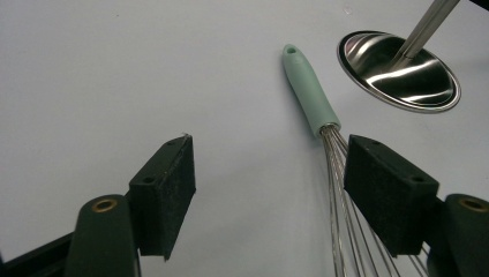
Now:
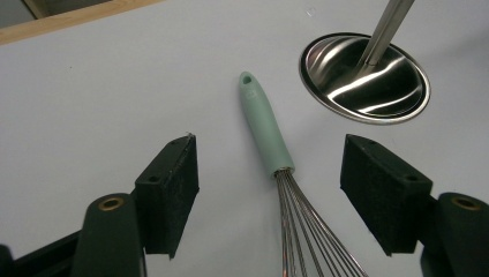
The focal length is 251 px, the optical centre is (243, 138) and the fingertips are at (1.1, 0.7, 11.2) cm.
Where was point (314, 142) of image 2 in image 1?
[352, 116]
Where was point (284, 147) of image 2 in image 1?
[329, 106]
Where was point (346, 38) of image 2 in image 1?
[382, 35]
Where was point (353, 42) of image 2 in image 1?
[389, 38]
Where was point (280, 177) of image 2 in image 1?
[326, 132]
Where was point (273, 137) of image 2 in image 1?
[318, 97]
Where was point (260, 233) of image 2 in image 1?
[300, 193]
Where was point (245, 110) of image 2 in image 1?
[288, 76]
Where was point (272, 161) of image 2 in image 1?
[317, 118]
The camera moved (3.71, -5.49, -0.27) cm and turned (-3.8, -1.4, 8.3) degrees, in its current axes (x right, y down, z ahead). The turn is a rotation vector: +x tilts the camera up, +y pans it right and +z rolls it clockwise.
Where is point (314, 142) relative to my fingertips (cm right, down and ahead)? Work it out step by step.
Match in image 1: (352, 116)
Lens distortion: small
With the camera's turn undone = (352, 116) rotated by (3.8, 1.4, -8.3) degrees = (355, 82)
Parallax in y = 82 - 142 = -60 px
Pixels from centre = 82 - 138 = -56 px
Depth = (focal length * move down - pixels from centre * move ahead) / parallax = (251 * (-5.49) - (-56) * (-0.27)) / (-60) = (-1377.99 - 15.12) / (-60) = -1393.11 / (-60) = 23.2 cm
Right of the camera = (x - centre x) * depth / focal length = (314 - 243) * 23.2 / 251 = 6.6 cm
Down from the camera = (y - centre y) * depth / focal length = (142 - 138) * 23.2 / 251 = 0.4 cm
From the fingertips = (right, down, depth) - fingertips = (6.6, 0.4, 23.2) - (1.1, 0.7, 11.2) = (5.5, -0.3, 12.0) cm
Between the fingers? no
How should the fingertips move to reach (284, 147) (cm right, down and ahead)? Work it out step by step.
Match in image 1: (329, 106)
Lens distortion: small
With the camera's turn undone = (329, 106) rotated by (3.8, 1.4, -8.3) degrees = (330, 76)
Parallax in y = 76 - 147 = -71 px
Pixels from centre = 76 - 138 = -62 px
Depth = (focal length * move down - pixels from centre * move ahead) / parallax = (251 * (-5.49) - (-62) * (-0.27)) / (-71) = (-1377.99 - 16.74) / (-71) = -1394.73 / (-71) = 19.6 cm
Right of the camera = (x - centre x) * depth / focal length = (284 - 243) * 19.6 / 251 = 3.2 cm
Down from the camera = (y - centre y) * depth / focal length = (147 - 138) * 19.6 / 251 = 0.7 cm
From the fingertips = (right, down, depth) - fingertips = (3.2, 0.7, 19.6) - (1.1, 0.7, 11.2) = (2.1, 0.0, 8.4) cm
Between the fingers? no
